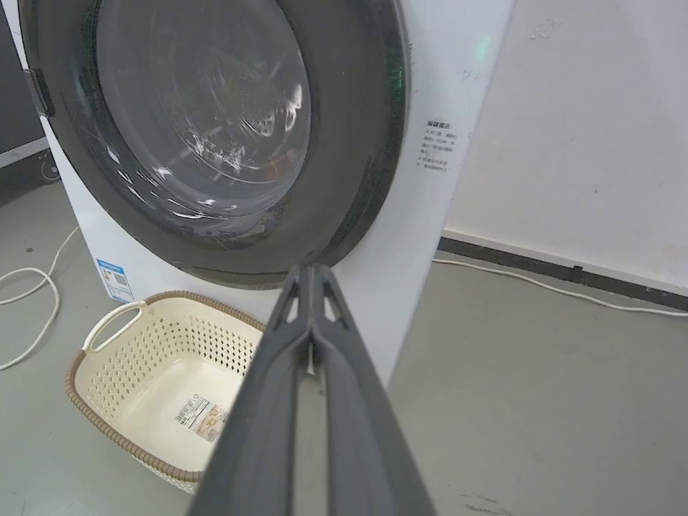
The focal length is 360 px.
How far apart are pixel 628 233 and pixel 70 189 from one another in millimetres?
1172

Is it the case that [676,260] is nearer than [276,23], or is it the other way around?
[276,23]

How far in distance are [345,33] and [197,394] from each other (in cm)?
59.1

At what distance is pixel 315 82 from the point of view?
329 millimetres

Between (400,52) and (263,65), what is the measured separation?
177 millimetres

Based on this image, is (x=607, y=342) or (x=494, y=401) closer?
(x=494, y=401)

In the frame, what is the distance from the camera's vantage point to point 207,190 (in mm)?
503

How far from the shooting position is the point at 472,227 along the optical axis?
3.189 feet

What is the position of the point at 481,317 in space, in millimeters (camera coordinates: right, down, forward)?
(315, 137, 852)

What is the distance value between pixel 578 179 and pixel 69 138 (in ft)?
3.231

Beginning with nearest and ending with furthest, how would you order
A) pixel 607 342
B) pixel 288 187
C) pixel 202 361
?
1. pixel 288 187
2. pixel 202 361
3. pixel 607 342

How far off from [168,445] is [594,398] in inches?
30.51

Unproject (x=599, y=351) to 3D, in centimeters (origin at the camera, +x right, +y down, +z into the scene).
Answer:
(54.5, 20.1, 80.4)

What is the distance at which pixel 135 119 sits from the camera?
0.464 metres

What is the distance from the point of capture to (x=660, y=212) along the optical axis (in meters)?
0.830

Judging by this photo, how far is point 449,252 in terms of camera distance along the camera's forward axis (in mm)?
1026

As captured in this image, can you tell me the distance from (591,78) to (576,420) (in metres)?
0.652

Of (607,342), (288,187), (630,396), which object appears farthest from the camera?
(607,342)

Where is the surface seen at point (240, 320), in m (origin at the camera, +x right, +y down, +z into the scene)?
(-0.173, 0.105, 0.572)

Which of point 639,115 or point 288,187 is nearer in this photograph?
point 288,187

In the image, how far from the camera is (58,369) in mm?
598

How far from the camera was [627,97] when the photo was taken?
28.62 inches

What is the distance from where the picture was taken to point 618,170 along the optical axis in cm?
80.4
